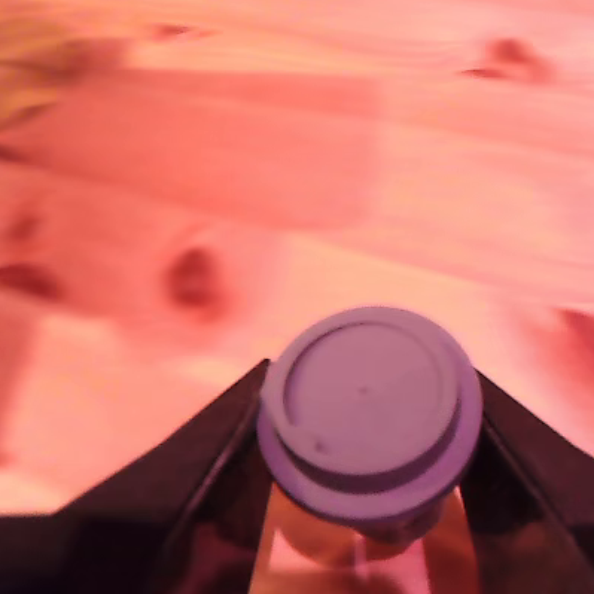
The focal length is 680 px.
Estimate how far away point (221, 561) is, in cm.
9.4
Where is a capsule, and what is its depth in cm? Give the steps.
Pixel: (371, 413)
Opposite edges: (328, 519), (410, 311)
Size in the image = √((410 - 328)² + (519 - 311)²) = 224 px
Actual size ≈ 3.4 cm
Depth = focal length · actual size / size in the image = 680 · 3.4 / 224 = 10.3 cm
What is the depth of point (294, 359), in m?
0.109
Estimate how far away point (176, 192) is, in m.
0.244
